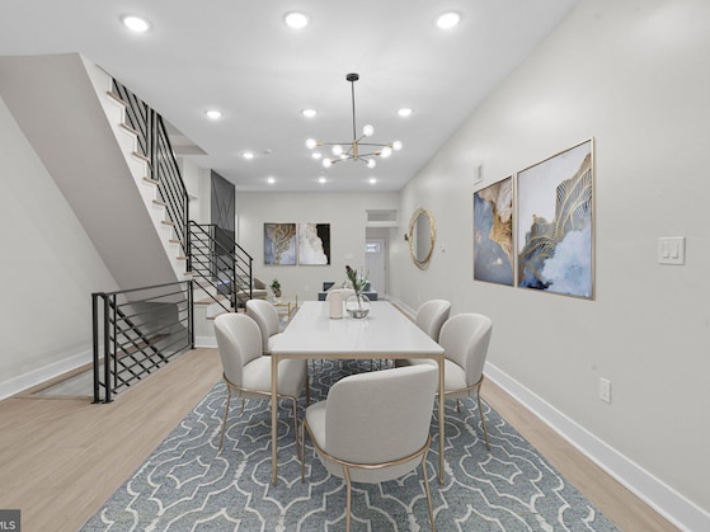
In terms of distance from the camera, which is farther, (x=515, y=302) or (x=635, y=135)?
(x=515, y=302)

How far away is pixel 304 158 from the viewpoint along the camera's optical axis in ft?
18.1

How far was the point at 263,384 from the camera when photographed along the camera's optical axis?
6.61 feet

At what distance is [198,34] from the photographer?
7.87 feet

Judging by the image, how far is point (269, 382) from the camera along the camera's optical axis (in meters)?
2.02

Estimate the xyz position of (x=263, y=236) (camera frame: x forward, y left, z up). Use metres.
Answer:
(8.32, 2.27, 0.71)

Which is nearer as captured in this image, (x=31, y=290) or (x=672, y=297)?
(x=672, y=297)

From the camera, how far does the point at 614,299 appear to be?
197 centimetres

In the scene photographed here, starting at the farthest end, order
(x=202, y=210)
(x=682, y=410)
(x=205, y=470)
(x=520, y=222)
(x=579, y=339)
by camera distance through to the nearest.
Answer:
(x=202, y=210)
(x=520, y=222)
(x=579, y=339)
(x=205, y=470)
(x=682, y=410)

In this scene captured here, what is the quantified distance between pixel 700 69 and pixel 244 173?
241 inches

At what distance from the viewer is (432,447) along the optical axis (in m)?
2.19

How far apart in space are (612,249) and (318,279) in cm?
694

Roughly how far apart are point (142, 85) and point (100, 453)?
9.99 feet

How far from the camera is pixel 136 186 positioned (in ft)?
10.7

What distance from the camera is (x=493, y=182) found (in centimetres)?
336

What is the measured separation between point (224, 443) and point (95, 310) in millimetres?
1617

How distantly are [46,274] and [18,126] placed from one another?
1.44 meters

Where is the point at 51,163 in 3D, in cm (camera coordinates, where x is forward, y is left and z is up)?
(330, 304, 103)

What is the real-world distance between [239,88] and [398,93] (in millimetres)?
1521

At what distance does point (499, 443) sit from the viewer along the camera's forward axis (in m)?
2.23

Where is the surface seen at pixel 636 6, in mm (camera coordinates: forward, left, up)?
(1820, -1422, 1313)

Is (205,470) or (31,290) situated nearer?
(205,470)

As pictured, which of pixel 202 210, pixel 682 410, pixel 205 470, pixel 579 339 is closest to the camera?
pixel 682 410
